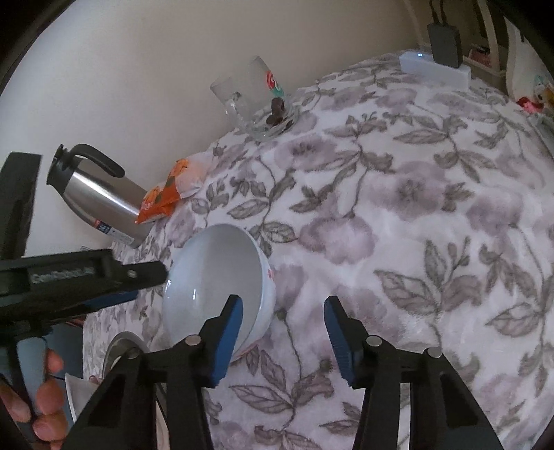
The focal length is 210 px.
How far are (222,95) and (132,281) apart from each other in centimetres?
24.2

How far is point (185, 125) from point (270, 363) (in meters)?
0.46

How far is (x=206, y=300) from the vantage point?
0.618 feet

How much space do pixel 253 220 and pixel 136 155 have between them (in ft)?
1.29

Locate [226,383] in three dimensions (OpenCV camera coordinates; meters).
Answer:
(-0.051, 0.129, 0.162)

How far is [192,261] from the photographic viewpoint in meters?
0.19

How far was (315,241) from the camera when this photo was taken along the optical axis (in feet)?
0.59

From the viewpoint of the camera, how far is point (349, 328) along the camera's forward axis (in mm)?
82

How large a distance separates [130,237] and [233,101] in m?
0.33

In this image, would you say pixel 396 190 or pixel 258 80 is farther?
pixel 258 80

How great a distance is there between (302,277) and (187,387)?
13.2 centimetres

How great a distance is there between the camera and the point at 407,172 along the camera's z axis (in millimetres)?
158

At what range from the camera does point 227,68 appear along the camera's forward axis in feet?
0.96

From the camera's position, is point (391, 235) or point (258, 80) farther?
point (258, 80)

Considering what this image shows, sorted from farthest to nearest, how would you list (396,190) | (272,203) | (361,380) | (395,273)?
1. (272,203)
2. (396,190)
3. (395,273)
4. (361,380)

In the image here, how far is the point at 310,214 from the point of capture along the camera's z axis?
0.632ft

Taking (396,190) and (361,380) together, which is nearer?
(361,380)

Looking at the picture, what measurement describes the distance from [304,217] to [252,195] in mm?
81

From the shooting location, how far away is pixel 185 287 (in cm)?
18.5

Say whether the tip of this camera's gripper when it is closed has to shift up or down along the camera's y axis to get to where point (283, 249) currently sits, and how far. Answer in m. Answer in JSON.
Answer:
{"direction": "up", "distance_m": 0.031}

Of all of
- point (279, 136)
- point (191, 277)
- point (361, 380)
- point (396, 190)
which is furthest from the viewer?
point (279, 136)

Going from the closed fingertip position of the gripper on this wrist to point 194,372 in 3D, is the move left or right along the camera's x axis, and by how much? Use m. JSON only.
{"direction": "left", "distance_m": 0.031}

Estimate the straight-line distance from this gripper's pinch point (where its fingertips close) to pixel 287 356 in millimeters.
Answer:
56

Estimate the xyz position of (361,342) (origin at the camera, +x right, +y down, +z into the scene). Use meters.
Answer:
(0.031, 0.038, 0.073)

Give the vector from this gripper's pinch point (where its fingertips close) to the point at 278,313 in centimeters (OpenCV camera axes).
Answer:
(-0.3, 2.1, 4.0)

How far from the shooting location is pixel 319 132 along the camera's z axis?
233 millimetres

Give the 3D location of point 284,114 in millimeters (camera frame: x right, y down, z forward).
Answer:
(5, -183, 261)
